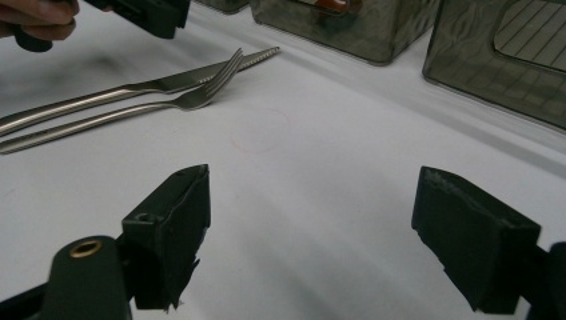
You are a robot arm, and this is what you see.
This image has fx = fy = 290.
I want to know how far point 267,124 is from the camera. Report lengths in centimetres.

18.8 centimetres.

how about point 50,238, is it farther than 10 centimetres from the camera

Yes.

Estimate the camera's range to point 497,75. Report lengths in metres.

0.160 metres.

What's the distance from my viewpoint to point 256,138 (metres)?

0.182 metres.

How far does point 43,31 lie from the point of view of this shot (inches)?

8.1 inches.

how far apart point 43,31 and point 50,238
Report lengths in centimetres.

14.9 centimetres.

